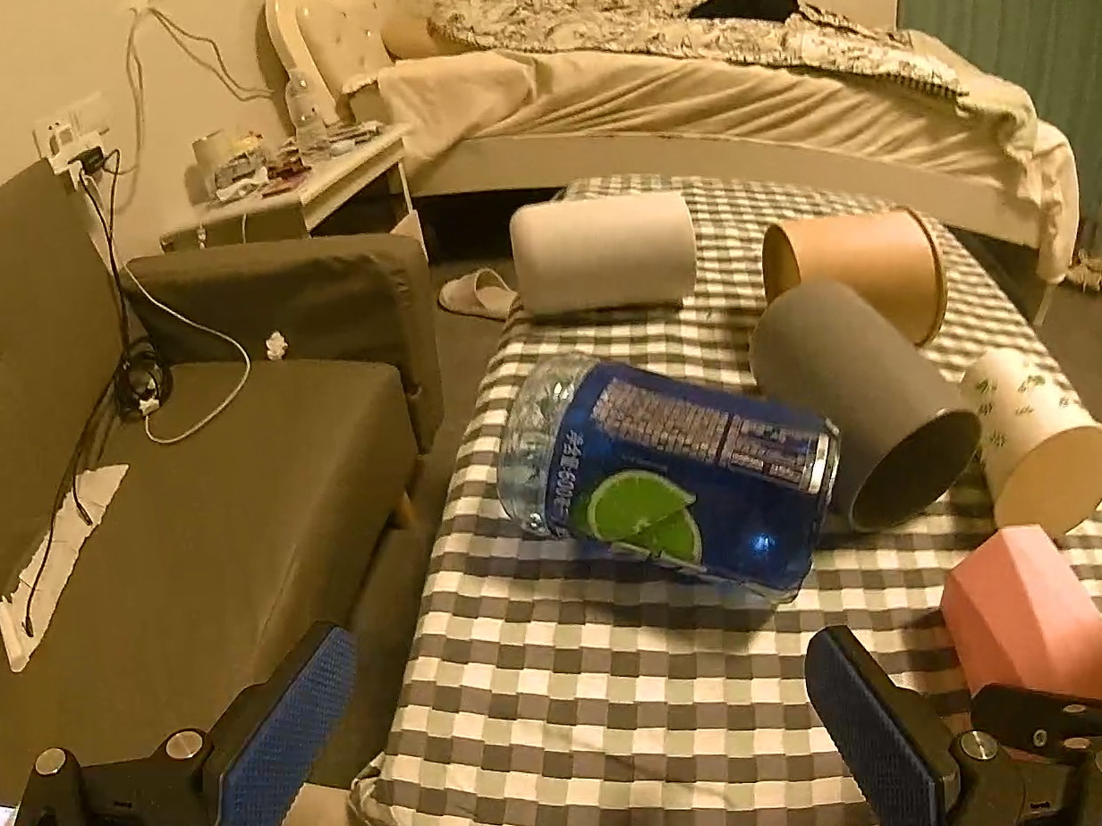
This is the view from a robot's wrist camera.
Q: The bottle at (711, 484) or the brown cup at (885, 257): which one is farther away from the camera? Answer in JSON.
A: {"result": "brown cup"}
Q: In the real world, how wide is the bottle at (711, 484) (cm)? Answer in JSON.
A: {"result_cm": 5.9}
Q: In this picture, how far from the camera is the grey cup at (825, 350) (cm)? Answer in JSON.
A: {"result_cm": 20.2}
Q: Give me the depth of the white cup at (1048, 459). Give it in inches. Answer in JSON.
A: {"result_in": 6.5}
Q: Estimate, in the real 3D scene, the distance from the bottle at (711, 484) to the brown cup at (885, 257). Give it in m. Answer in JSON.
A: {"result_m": 0.181}
